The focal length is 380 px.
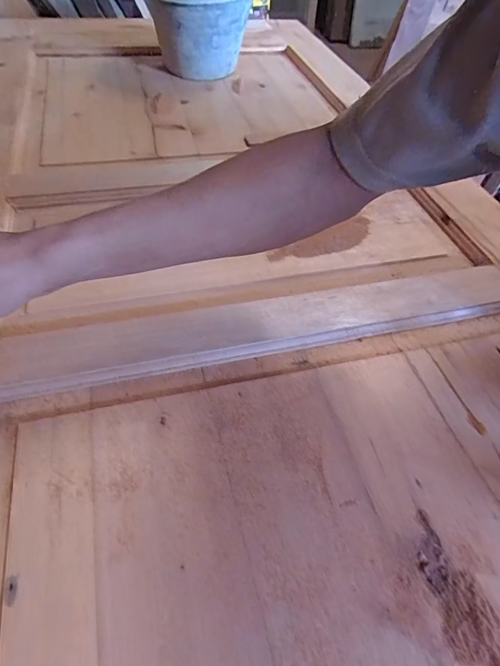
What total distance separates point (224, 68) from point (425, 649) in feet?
3.323

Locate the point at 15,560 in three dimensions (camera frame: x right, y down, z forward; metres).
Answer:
(-0.174, 0.169, 0.272)

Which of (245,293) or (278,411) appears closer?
(278,411)

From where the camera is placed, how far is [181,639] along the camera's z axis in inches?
10.03

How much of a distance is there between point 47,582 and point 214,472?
0.142 metres

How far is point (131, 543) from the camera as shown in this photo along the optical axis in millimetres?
284

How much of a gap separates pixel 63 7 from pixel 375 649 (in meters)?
1.767

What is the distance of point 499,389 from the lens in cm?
40.7

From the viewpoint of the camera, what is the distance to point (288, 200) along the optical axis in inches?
11.49

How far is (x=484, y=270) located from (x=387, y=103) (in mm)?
347

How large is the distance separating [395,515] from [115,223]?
31.6 centimetres

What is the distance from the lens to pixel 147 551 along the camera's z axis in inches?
11.10

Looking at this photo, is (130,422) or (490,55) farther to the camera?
(130,422)

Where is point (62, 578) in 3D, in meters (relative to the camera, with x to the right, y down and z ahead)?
(-0.135, 0.177, 0.267)

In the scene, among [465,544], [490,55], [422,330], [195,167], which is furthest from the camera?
[195,167]

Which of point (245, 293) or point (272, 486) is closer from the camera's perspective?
point (272, 486)

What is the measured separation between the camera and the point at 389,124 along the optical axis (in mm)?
254

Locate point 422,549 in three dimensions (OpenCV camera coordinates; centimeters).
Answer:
(13.6, 17.1, 30.9)

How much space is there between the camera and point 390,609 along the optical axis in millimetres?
281

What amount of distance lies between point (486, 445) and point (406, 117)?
0.968ft

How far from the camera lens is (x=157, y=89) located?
793mm

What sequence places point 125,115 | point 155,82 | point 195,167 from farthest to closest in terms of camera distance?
point 155,82, point 125,115, point 195,167

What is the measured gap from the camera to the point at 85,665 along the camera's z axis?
0.243m
